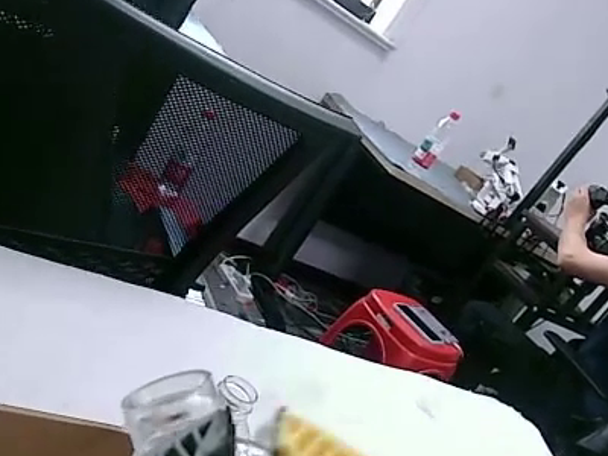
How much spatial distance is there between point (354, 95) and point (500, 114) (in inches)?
24.28

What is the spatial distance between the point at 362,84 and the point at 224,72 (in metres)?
2.069

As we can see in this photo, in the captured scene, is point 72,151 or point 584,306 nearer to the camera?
point 72,151

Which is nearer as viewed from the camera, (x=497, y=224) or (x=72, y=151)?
(x=72, y=151)

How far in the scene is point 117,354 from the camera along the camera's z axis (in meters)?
0.492

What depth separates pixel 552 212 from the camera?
2.426 m

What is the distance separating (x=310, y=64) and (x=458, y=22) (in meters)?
0.569

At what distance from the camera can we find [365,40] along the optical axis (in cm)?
257.3

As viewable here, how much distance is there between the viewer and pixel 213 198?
756 millimetres

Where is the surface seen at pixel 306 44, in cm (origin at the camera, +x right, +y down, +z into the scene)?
(0.7, -65.6, 253.3)

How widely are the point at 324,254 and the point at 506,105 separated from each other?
0.932 meters

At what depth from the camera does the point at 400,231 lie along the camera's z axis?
276.2cm

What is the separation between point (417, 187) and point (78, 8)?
1.689 metres

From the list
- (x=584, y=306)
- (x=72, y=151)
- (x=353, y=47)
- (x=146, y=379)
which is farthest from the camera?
(x=353, y=47)

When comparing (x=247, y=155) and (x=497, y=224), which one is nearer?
(x=247, y=155)

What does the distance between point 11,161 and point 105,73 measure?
13.3cm

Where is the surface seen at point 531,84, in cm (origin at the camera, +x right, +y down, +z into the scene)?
(89.2, -56.1, 278.2)

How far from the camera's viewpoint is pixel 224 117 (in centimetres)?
66.7

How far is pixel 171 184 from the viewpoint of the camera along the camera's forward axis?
2.391 feet

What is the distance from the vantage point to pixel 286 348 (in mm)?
656

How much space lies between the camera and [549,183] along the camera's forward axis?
86.29 inches

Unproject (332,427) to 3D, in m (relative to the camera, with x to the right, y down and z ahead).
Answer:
(0.024, 0.170, 0.574)

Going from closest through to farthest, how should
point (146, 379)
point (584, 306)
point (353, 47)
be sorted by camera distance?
point (146, 379) → point (584, 306) → point (353, 47)
